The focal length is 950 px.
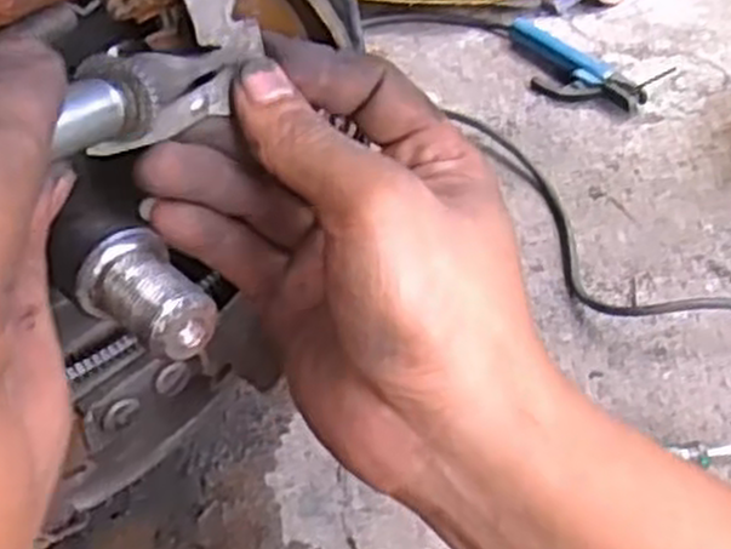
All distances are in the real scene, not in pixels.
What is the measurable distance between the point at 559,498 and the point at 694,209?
2.563 ft

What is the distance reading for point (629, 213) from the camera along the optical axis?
37.71 inches

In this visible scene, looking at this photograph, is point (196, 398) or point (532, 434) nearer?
point (532, 434)

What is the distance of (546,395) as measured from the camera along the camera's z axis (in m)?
0.245

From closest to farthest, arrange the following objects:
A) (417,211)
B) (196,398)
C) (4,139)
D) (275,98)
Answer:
(4,139) → (417,211) → (275,98) → (196,398)

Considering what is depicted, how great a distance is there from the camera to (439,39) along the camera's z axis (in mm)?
1177

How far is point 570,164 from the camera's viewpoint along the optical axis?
1012 mm

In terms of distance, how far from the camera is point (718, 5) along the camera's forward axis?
117.6 centimetres

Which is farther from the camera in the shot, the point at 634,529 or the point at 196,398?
the point at 196,398

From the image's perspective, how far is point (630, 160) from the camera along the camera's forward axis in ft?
3.315

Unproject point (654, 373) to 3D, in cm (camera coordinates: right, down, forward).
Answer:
(25.6, 8.8, 82.7)

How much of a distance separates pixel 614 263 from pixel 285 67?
694mm

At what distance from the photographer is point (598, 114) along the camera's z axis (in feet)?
3.427

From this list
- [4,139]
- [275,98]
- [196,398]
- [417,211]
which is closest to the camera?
[4,139]

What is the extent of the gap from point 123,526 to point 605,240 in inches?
20.02

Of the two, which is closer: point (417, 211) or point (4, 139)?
point (4, 139)

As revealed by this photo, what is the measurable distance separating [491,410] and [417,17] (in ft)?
3.341

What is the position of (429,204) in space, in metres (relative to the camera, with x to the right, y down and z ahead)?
(0.017, -0.018, 0.244)

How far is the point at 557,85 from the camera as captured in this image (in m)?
1.076

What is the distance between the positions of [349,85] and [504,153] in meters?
0.767

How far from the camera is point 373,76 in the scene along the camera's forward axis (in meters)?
0.280

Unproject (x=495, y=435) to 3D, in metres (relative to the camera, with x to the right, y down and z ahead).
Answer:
(0.033, 0.041, 0.242)

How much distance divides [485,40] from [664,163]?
295 mm
